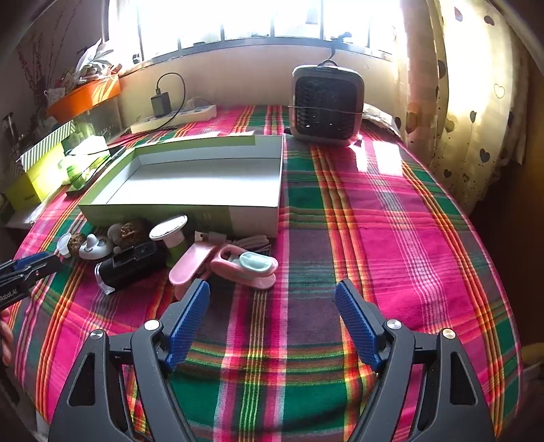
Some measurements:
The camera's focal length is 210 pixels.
At what distance from the camera does the pink clip near (x=190, y=262) appear?
1: 0.06 m
2: 0.14 m
Answer:
2
At what distance from the camera does the box near (x=238, y=218) appear?
1: 0.12 m
2: 0.16 m
Answer:
2
At what distance from the camera does the spot at (x=247, y=117) appear?
1: 0.31 m
2: 0.45 m
Answer:
2
At what distance from the camera does the small black fan near (x=326, y=102) appear?
1: 0.13 m
2: 0.37 m
3: 0.18 m
4: 0.26 m
Answer:
4
